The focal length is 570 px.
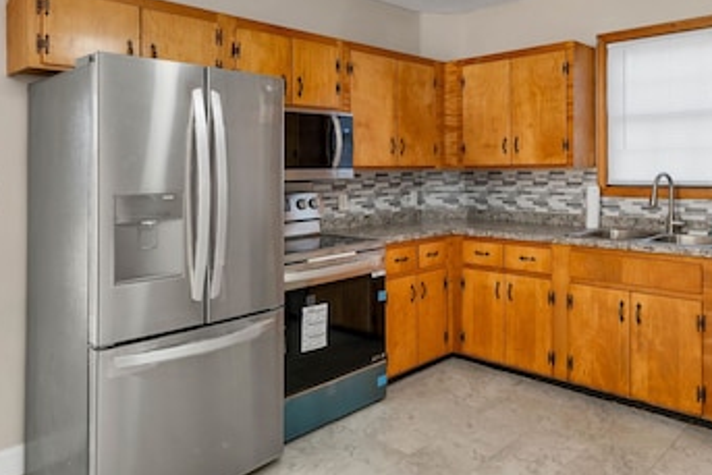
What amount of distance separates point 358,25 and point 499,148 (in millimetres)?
1407

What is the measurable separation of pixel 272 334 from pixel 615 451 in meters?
1.74

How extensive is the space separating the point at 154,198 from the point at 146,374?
69 centimetres

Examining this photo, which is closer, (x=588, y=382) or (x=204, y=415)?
(x=204, y=415)

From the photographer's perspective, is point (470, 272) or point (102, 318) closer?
point (102, 318)

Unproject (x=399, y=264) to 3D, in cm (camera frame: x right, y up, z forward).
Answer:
(30, -15, 364)

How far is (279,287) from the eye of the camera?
2877 mm

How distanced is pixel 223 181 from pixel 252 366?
85cm

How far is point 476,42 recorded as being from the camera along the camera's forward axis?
4.48m

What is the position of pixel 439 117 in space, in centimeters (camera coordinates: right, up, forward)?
(65, 93, 426)

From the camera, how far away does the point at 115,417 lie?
246 centimetres

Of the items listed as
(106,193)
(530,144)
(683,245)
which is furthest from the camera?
(530,144)

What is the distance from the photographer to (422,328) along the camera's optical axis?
384 centimetres

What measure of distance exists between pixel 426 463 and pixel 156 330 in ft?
4.43

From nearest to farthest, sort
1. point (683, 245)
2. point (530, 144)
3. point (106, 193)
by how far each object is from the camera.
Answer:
point (106, 193) → point (683, 245) → point (530, 144)

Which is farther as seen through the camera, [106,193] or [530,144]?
[530,144]

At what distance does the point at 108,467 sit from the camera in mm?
2458

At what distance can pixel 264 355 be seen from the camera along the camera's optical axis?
284 centimetres

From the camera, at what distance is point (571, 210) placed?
3977mm

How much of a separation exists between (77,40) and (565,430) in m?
3.01

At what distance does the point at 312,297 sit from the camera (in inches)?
123

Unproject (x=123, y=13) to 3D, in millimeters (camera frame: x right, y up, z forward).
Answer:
(-1067, 1067, 2782)

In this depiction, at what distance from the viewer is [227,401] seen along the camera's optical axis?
2718 millimetres
